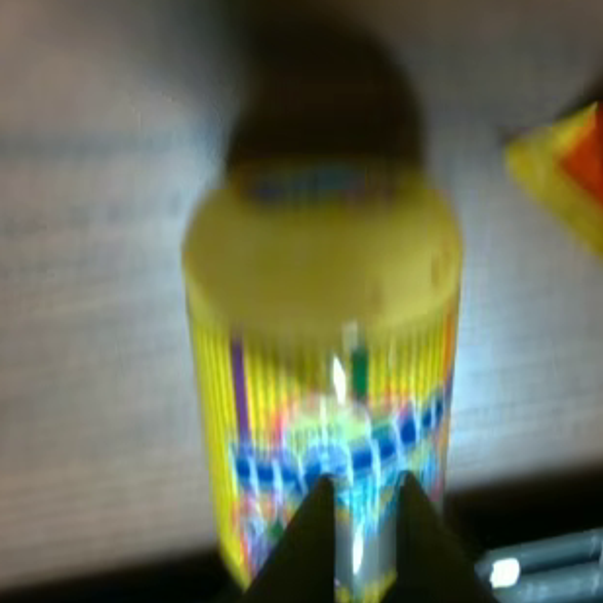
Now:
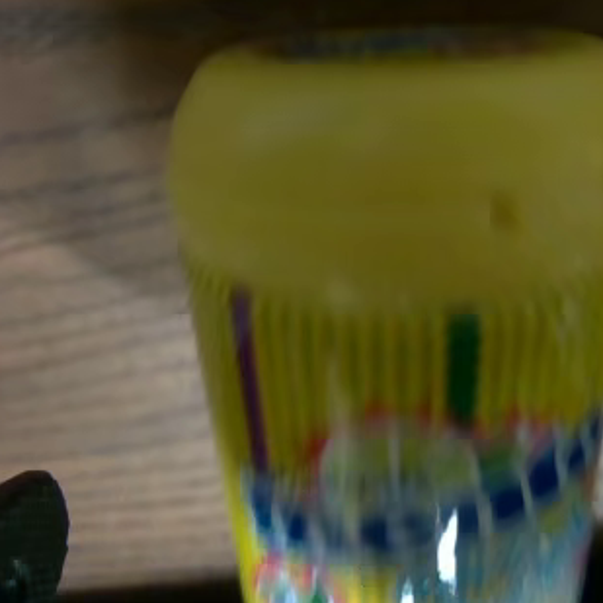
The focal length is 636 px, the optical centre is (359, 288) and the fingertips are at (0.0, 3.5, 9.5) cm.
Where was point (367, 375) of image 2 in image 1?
[309, 374]
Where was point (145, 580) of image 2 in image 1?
[117, 565]
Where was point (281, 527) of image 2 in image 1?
[255, 473]
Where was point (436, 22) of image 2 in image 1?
[317, 152]
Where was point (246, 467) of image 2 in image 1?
[233, 435]
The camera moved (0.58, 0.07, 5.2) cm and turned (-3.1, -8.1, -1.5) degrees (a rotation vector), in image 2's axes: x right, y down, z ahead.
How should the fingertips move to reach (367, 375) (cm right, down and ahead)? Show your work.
Match in image 1: (309, 374)
Lens distortion: small
With the camera's turn undone = (309, 374) rotated by (3.1, 8.1, 1.5) degrees = (397, 339)
Shift in y = 339 - 375 = -36 px
Pixels from centre = 339 - 288 = 51 px
Depth = (focal length * move down - pixels from centre * move ahead) / shift = (636 * 0.07 - 51 * 5.2) / (-36) = (44.52 - 265.2) / (-36) = -220.68 / (-36) = 6.1 cm
Right of the camera = (x - centre x) * depth / focal length = (367 - 359) * 6.1 / 636 = 0.1 cm
Down from the camera = (y - centre y) * depth / focal length = (375 - 288) * 6.1 / 636 = 0.8 cm
From the fingertips = (right, down, depth) - fingertips = (0.1, 0.8, 6.1) - (0.0, 3.5, 9.5) = (0.1, -2.7, -3.4) cm
Would the fingertips close on that exact spot? no
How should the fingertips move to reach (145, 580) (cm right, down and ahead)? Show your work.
Match in image 1: (117, 565)
Lens distortion: small
With the camera's turn undone = (117, 565) rotated by (3.1, 8.1, 1.5) degrees = (213, 510)
Shift in y = 510 - 580 = -70 px
Pixels from centre = 510 - 288 = 222 px
Depth = (focal length * move down - pixels from centre * move ahead) / shift = (636 * 0.07 - 222 * 5.2) / (-70) = (44.52 - 1154.4) / (-70) = -1109.88 / (-70) = 15.9 cm
Right of the camera = (x - centre x) * depth / focal length = (145 - 359) * 15.9 / 636 = -5.3 cm
Down from the camera = (y - centre y) * depth / focal length = (580 - 288) * 15.9 / 636 = 7.3 cm
From the fingertips = (right, down, depth) - fingertips = (-5.3, 7.3, 15.9) - (0.0, 3.5, 9.5) = (-5.3, 3.8, 6.4) cm
Would the fingertips close on that exact spot? no
